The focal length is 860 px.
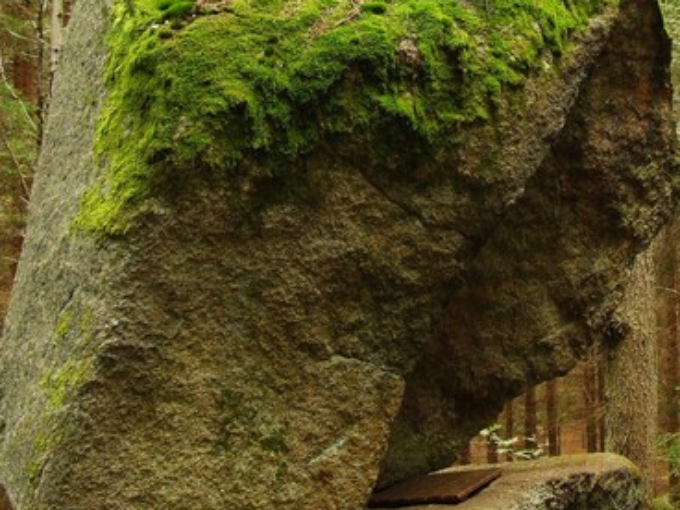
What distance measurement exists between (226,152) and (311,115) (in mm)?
389

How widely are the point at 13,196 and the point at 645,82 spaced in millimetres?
10736

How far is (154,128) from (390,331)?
4.46 ft

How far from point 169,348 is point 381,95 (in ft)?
4.41

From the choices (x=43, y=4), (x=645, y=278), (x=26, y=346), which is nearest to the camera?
(x=26, y=346)

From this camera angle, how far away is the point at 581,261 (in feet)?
15.6

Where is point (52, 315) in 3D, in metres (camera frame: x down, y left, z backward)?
(0.26, 1.26, -4.05)

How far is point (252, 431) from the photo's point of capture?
3.67 meters

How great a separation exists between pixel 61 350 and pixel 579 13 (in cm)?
281

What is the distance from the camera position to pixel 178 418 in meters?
3.58

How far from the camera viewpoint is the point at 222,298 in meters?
3.62

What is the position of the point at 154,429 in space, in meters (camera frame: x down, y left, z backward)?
(0.68, 0.71, -3.55)

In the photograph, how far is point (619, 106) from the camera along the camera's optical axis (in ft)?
15.0

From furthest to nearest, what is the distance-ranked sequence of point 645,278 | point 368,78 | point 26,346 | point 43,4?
point 43,4 → point 645,278 → point 26,346 → point 368,78

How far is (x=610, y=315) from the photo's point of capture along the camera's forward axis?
5.01m

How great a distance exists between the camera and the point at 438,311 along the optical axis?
13.3ft

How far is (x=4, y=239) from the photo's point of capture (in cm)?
1196

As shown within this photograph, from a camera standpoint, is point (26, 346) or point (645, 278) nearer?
point (26, 346)

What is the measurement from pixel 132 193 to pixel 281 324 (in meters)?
0.81

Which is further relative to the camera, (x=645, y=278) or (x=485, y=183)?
(x=645, y=278)

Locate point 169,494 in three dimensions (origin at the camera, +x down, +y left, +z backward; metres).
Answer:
(0.93, 0.66, -3.56)

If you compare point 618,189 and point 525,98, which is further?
point 618,189

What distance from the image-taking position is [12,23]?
12577 mm
